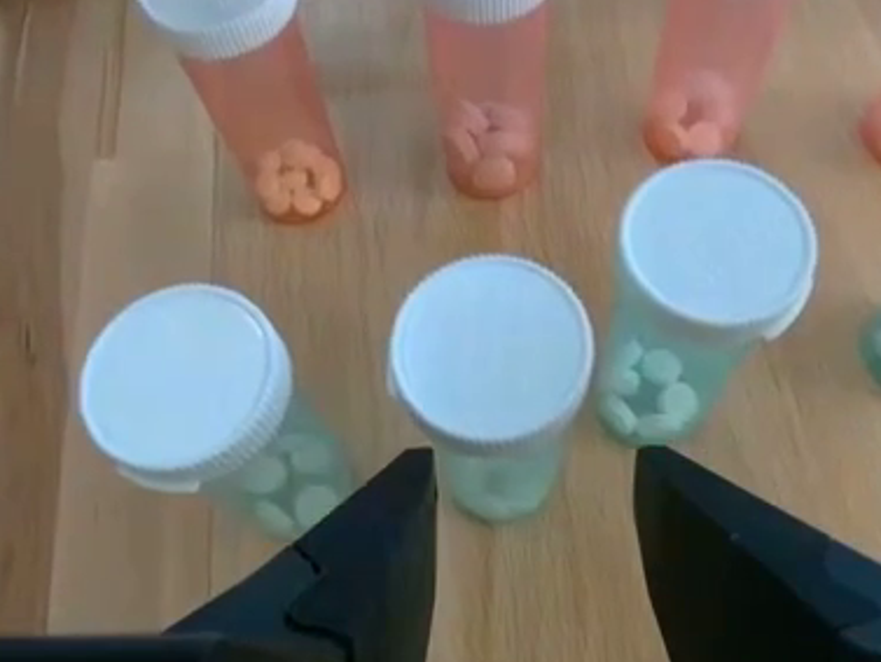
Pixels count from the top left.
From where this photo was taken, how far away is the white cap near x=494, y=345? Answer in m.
Roughly 0.096 m
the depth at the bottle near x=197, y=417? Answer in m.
Roughly 0.095 m
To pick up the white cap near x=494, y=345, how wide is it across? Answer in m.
Roughly 0.025 m
